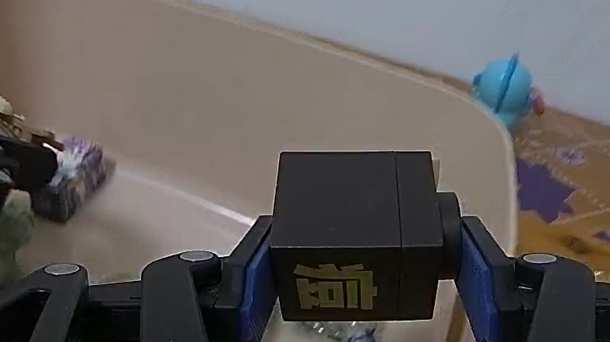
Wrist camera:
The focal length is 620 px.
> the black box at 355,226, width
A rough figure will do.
I'd say 34 mm.
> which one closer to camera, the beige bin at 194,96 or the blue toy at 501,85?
That would be the beige bin.
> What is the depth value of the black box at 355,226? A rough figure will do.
It's about 121 mm away.
